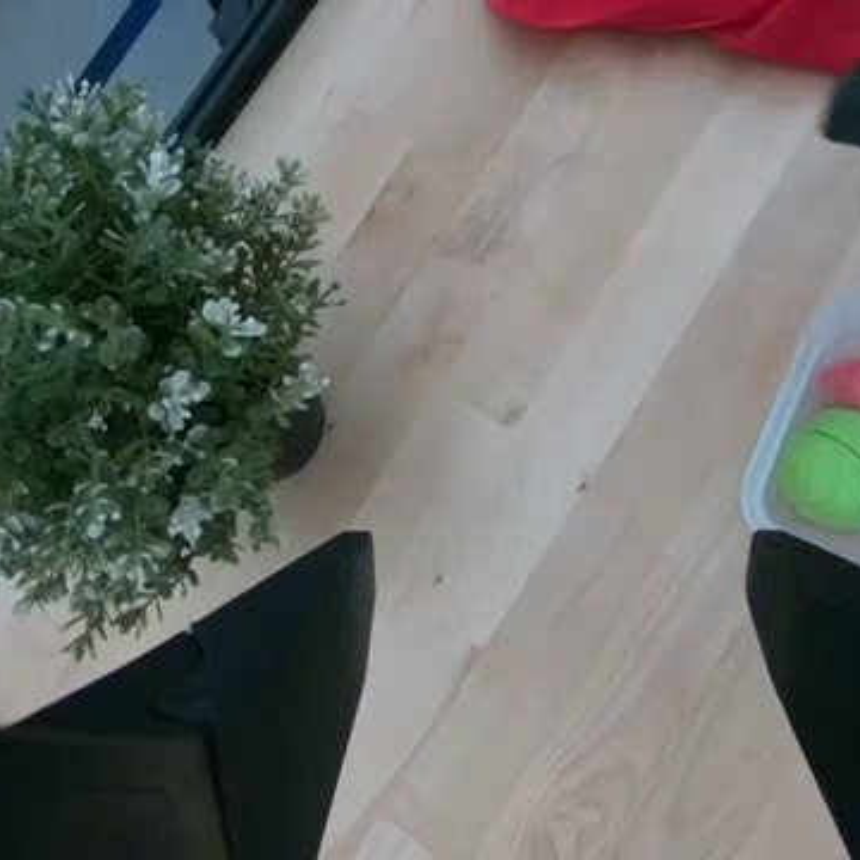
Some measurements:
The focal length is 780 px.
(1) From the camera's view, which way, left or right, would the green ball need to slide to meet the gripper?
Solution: Left
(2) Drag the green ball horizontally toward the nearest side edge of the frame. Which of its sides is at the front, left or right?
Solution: Right
